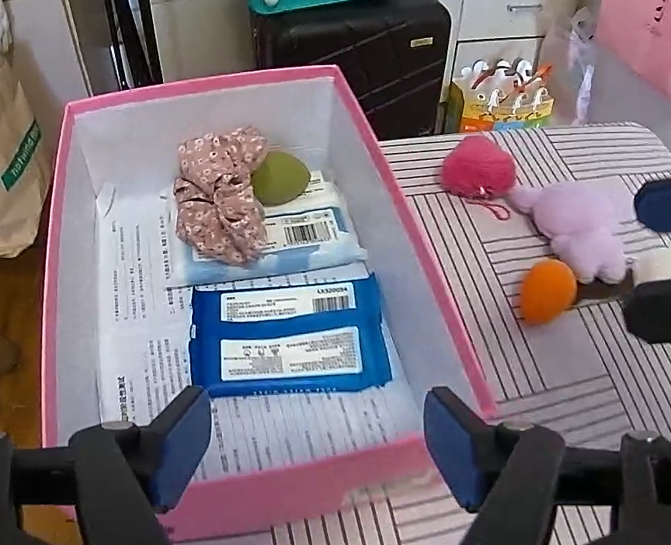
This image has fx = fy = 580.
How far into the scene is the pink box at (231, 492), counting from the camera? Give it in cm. Somewhere near 23.8 cm.
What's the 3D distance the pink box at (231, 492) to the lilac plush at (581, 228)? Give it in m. roughly 0.335 m
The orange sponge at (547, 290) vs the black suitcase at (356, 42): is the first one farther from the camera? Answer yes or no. No
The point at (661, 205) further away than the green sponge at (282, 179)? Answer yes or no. No
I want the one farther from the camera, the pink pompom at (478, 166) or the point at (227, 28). The more distant is the point at (227, 28).
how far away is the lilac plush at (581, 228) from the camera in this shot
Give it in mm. Roughly 432 mm from the viewpoint.
